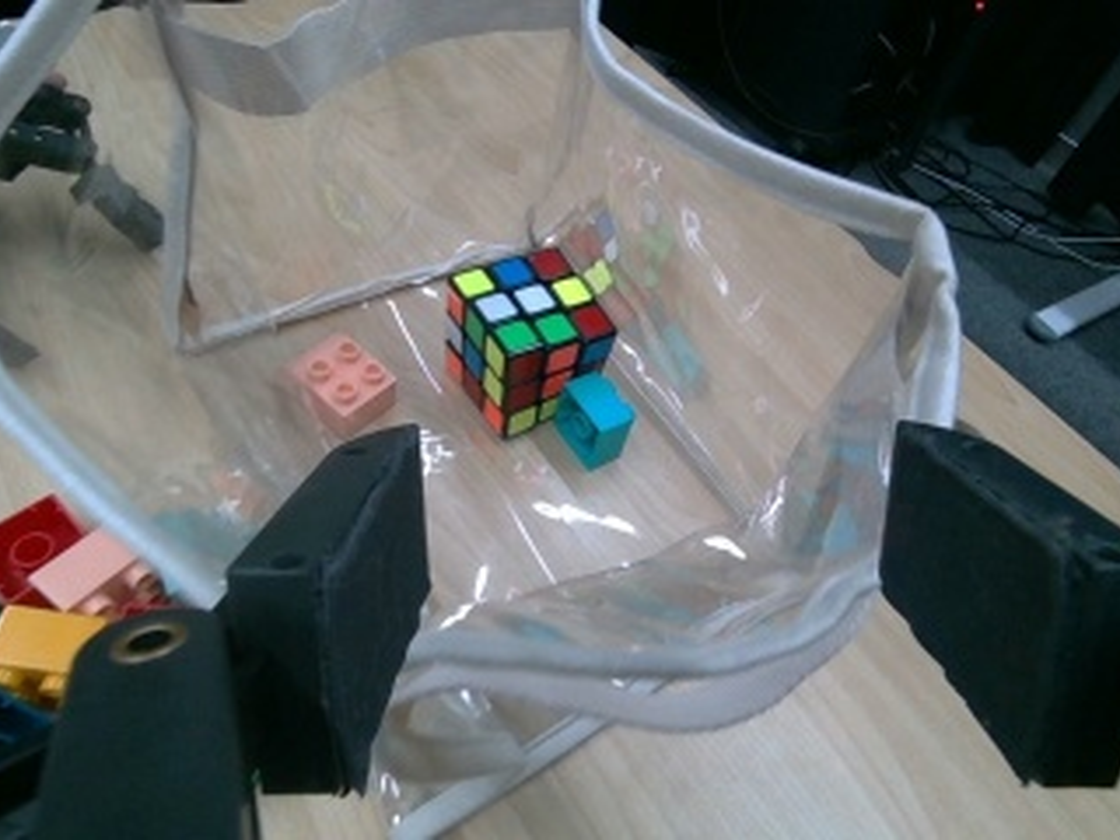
- which is narrower irl: the cube seen at (533, 334) or the salmon-pink four-stud brick seen at (341, 376)?
= salmon-pink four-stud brick
- In this wrist-camera shot, is the cube seen at (533, 334) to the right or the left of the salmon-pink four-stud brick seen at (341, 376)?
= right
